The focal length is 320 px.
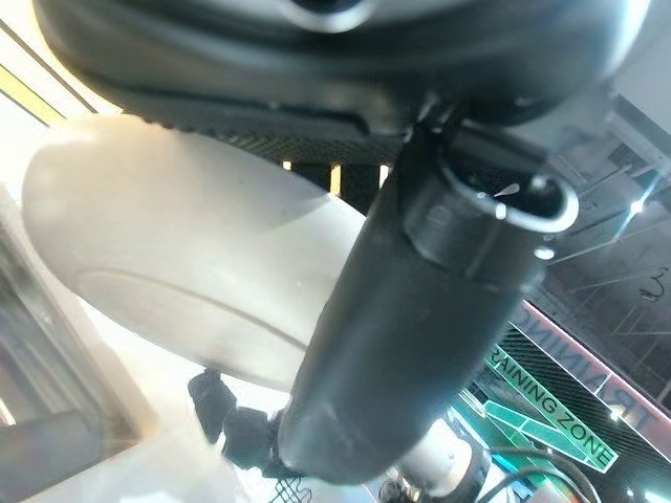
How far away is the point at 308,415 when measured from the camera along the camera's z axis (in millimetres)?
77

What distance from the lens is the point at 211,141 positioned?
0.274 feet

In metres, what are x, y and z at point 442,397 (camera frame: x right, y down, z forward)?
(0.019, 0.027, 0.065)

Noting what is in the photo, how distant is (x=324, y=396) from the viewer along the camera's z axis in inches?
2.84

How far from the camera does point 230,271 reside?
0.266ft

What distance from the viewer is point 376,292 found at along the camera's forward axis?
57 millimetres

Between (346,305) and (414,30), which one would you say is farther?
(346,305)

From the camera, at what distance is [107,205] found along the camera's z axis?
85 mm

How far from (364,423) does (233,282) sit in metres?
0.046

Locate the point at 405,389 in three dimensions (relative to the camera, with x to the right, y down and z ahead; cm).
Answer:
(1.1, 2.5, 6.4)

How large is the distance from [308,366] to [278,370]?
0.168ft

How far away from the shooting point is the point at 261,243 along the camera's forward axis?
0.082 meters

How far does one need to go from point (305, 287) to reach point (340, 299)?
2.1 cm

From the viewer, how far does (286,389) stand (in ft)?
0.439

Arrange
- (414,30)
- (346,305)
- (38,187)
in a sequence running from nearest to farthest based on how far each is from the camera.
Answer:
(414,30)
(346,305)
(38,187)

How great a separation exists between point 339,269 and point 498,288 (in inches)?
1.67

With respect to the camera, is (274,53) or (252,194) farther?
(252,194)

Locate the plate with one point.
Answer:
(178, 263)
